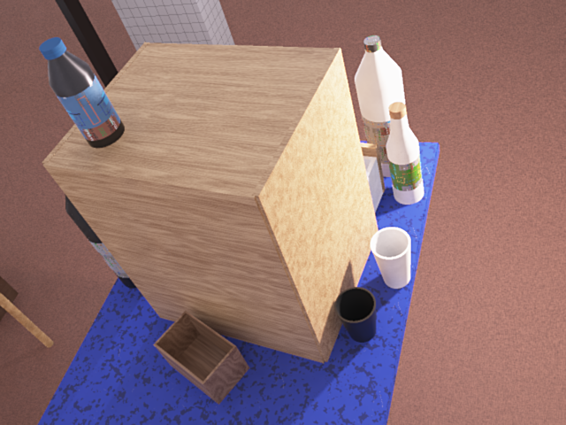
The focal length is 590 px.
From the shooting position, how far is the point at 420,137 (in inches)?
93.31

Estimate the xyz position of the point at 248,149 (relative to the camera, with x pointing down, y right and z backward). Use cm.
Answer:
(-8.2, -4.4, -76.6)

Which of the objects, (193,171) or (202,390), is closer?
(193,171)

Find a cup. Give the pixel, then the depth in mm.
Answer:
(355,310), 1036 mm

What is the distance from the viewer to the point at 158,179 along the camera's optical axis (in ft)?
2.533

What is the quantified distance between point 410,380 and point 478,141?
1.017 meters

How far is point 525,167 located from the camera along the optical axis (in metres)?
2.137

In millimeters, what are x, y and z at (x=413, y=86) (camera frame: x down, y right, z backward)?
(-552, 572, -2588)

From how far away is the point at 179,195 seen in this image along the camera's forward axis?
769 millimetres

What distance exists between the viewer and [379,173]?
3.875ft

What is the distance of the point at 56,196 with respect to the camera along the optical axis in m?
2.709

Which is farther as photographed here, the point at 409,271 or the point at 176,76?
the point at 409,271

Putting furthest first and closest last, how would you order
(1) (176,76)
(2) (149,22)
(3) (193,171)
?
(2) (149,22), (1) (176,76), (3) (193,171)

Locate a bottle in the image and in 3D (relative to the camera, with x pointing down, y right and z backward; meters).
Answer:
(378, 95), at (-0.218, 0.177, -1.100)

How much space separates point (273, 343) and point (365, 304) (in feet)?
0.578

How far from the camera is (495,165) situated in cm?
218.0

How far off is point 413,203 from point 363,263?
0.180 m

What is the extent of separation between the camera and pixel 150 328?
115.8 centimetres

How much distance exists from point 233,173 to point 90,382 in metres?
0.600
